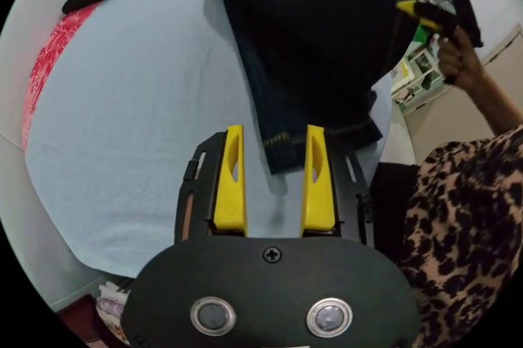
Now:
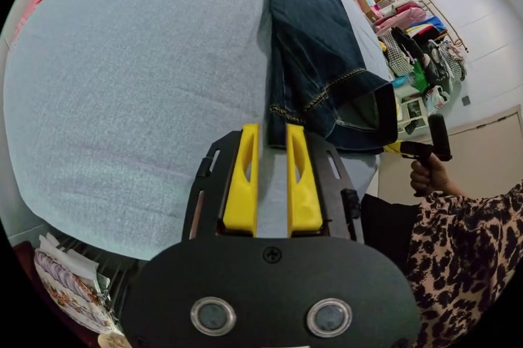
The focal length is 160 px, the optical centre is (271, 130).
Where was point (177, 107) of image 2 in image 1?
[152, 146]
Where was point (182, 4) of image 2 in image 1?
[138, 60]
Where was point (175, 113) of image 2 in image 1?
[151, 151]
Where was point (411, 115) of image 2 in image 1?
[423, 71]
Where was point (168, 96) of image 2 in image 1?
[144, 139]
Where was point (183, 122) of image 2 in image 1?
[159, 156]
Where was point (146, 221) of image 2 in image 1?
[149, 237]
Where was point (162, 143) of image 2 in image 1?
[147, 176]
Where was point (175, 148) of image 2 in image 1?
[157, 177]
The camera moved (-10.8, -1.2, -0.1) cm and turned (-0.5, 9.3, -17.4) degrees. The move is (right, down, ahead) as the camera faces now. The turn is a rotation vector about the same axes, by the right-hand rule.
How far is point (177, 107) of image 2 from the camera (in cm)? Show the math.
Same point in image 1: (152, 146)
Lens distortion: too large to triangulate
Depth by eye ≈ 19.2 cm
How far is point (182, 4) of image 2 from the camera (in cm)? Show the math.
Same point in image 1: (138, 60)
Lens distortion: too large to triangulate
Depth by eye ≈ 21.7 cm
